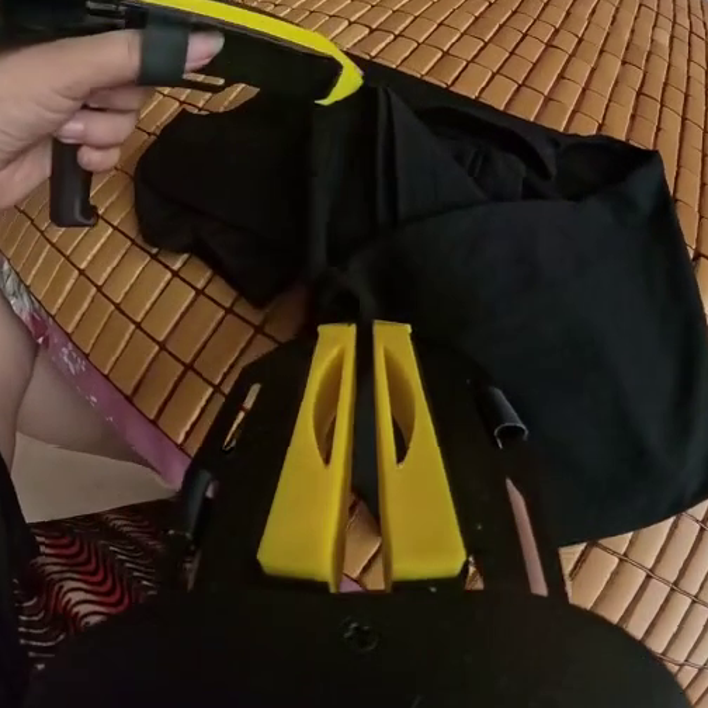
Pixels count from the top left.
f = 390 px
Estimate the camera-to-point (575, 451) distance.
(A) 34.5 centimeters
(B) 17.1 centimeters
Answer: B
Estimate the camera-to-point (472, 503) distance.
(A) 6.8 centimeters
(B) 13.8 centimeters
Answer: A
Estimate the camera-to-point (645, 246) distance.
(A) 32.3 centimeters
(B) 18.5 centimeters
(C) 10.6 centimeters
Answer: B
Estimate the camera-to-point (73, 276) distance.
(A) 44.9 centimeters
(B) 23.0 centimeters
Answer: B
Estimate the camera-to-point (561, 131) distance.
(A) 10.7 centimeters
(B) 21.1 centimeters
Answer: B
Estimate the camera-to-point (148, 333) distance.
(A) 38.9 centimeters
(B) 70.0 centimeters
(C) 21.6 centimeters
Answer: C
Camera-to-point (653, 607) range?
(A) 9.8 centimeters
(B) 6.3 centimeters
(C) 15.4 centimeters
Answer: C
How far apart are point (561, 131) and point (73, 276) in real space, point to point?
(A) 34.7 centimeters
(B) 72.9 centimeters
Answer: A
